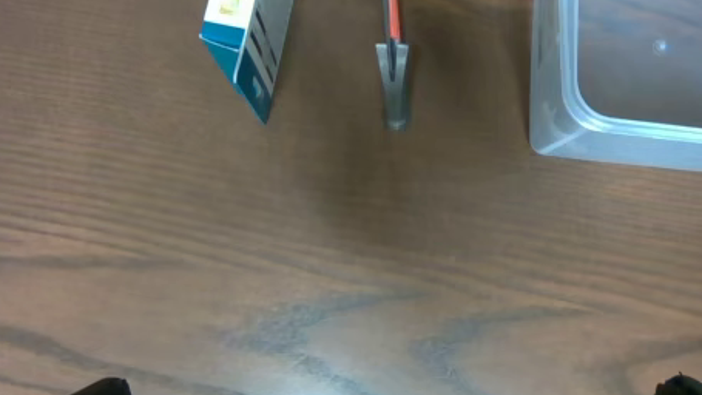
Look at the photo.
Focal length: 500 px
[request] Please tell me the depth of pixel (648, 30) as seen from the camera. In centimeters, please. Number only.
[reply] 31.4
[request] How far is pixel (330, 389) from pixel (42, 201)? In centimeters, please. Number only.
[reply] 20.5
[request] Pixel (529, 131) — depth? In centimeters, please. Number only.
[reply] 30.6
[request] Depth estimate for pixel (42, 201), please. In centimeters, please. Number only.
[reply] 32.0
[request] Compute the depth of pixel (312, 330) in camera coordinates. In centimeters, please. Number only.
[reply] 29.8
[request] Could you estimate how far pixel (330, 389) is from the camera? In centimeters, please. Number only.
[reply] 29.2
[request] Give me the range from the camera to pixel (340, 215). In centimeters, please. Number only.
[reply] 30.8
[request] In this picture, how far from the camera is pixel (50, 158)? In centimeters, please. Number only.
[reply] 32.4
